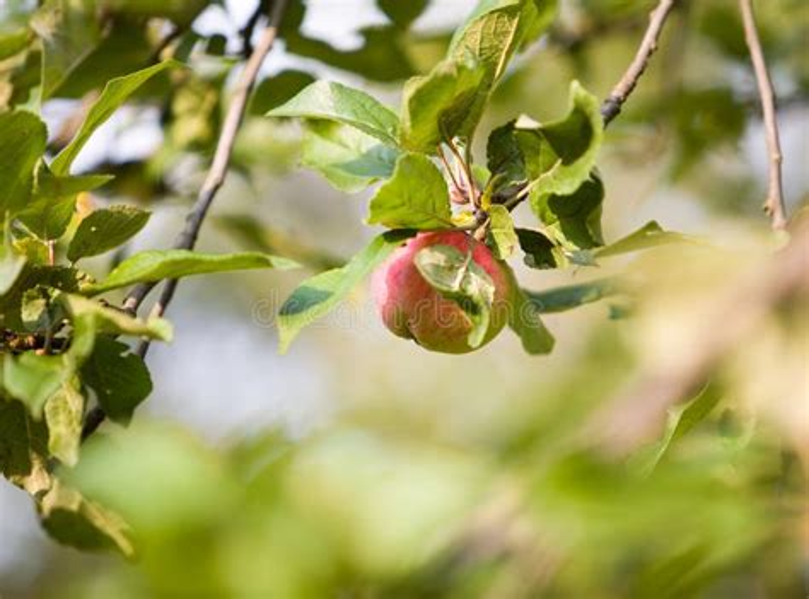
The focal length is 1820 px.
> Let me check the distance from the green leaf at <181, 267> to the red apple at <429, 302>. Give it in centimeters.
12.4 centimeters.
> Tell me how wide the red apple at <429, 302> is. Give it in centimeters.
6.1 centimeters.
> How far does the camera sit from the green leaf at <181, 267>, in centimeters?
75.0 centimeters.
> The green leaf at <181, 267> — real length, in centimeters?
8.8 centimeters.
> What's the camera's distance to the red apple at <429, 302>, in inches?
32.2 inches.
